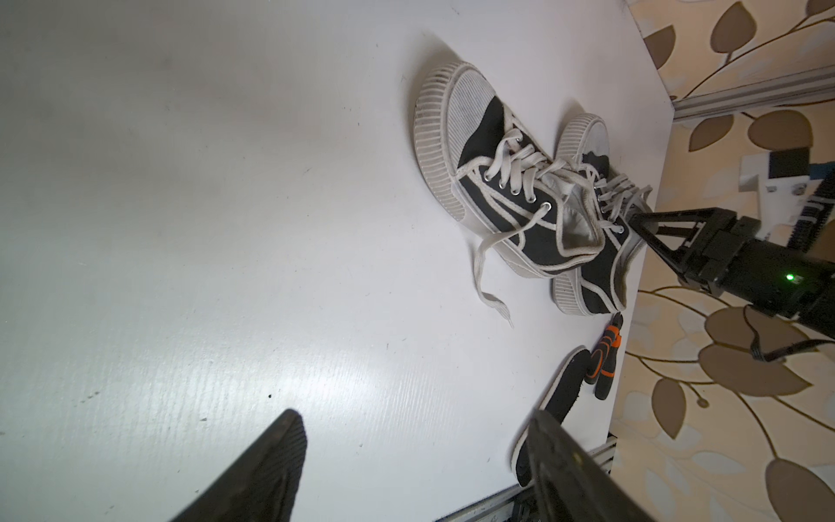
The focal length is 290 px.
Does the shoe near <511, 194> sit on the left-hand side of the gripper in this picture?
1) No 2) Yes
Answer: 1
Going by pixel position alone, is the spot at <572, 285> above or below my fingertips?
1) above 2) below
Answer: 1
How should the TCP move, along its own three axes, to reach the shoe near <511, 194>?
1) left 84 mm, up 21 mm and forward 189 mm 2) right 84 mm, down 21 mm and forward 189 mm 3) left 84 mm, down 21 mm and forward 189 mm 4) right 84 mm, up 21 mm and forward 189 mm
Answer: 4
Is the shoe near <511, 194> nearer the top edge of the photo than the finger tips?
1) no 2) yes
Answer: 2
